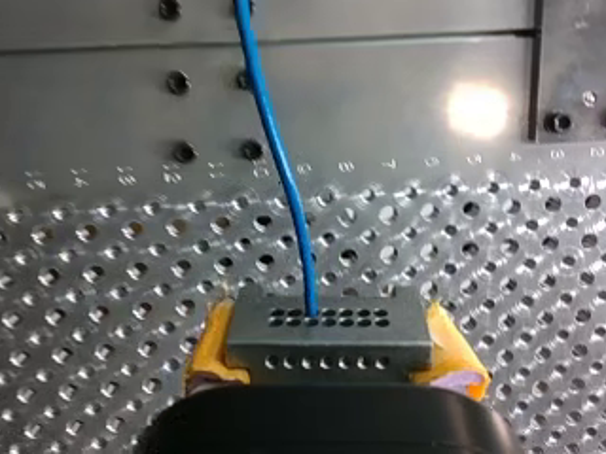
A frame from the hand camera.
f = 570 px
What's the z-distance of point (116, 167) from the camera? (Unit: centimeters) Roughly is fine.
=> about 26cm
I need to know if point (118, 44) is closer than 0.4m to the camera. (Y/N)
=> Y
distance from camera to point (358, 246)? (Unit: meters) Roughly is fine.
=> about 0.27m
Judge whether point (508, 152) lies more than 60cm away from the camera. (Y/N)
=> N
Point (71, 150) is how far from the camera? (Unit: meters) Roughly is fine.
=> about 0.26m
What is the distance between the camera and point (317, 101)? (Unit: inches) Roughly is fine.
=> about 10in
